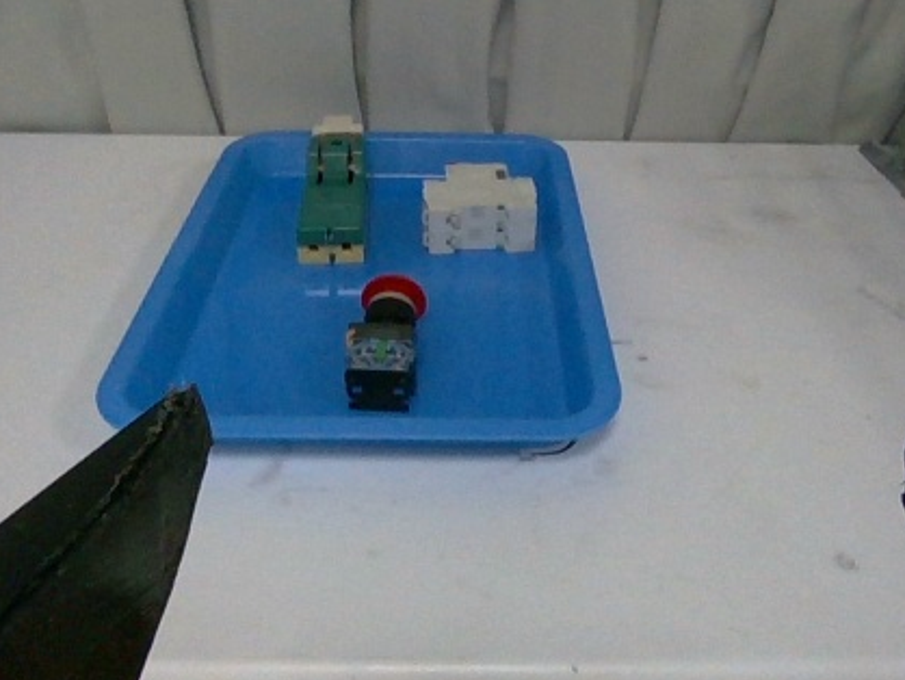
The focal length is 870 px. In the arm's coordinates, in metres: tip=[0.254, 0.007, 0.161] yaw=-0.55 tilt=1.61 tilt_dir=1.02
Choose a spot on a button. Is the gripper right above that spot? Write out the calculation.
Button: at (384, 347)
Spot straight below the gripper: below the picture
Gap right in the picture ~ -0.045 m
Gap up in the picture ~ 0.300 m
Picture right, in the arm's axes = (cos(yaw), sin(yaw)) = (cos(-0.55), sin(-0.55)) = (0.853, -0.523)
Picture up, in the arm's axes = (-sin(yaw), cos(yaw)) = (0.523, 0.853)
Move = gap right * picture right + gap up * picture up = -0.045 * (0.853, -0.523) + 0.300 * (0.523, 0.853) = (0.119, 0.279) m
Target = tip + move = (0.254, 0.007) + (0.119, 0.279) = (0.373, 0.286) m
Distance to move = sqrt(0.119**2 + 0.279**2) = 0.303 m
Lined up (within 0.02 m)? 0.303 >= 0.02, so no
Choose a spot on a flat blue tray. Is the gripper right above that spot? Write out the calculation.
Flat blue tray: at (230, 338)
Spot straight below the gripper: below the picture
Gap right in the picture ~ -0.140 m
Gap up in the picture ~ 0.342 m
Picture right, in the arm's axes = (cos(yaw), sin(yaw)) = (cos(-0.55), sin(-0.55)) = (0.853, -0.523)
Picture up, in the arm's axes = (-sin(yaw), cos(yaw)) = (0.523, 0.853)
Move = gap right * picture right + gap up * picture up = -0.140 * (0.853, -0.523) + 0.342 * (0.523, 0.853) = (0.059, 0.365) m
Target = tip + move = (0.254, 0.007) + (0.059, 0.365) = (0.313, 0.372) m
Distance to move = sqrt(0.059**2 + 0.365**2) = 0.370 m
Lined up (within 0.02 m)? 0.370 >= 0.02, so no
